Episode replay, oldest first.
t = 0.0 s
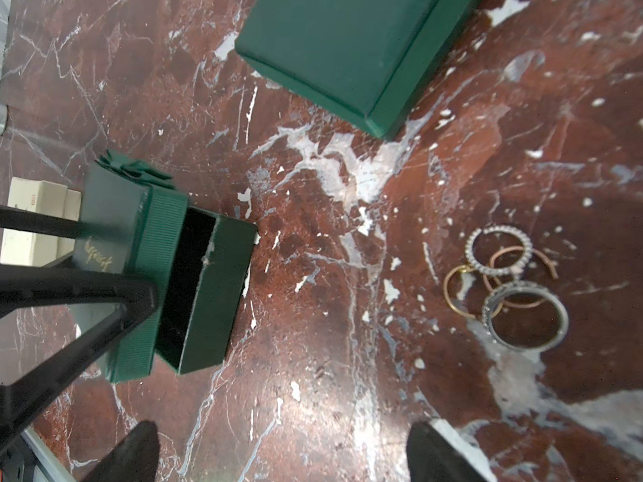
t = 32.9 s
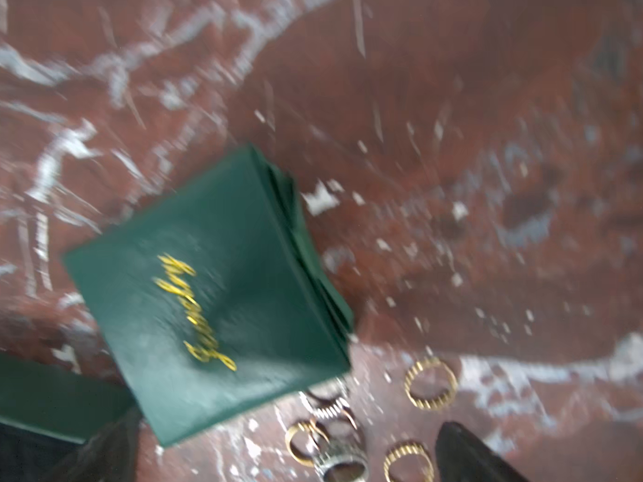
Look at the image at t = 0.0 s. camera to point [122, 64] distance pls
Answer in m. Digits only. 0.272
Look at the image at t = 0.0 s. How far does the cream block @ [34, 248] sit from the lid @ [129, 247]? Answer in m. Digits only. 0.222
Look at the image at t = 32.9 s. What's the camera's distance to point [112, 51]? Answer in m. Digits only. 0.118
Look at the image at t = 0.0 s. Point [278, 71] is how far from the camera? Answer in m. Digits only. 0.141
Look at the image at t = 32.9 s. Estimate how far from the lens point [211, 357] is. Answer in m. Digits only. 0.111
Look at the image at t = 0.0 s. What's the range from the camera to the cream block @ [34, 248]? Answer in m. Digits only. 0.251
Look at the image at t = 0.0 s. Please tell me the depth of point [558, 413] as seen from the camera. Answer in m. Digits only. 0.113
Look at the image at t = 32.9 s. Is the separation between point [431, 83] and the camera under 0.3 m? yes
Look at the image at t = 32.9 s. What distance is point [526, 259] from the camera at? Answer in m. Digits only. 0.129
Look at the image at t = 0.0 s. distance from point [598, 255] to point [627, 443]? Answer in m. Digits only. 0.053
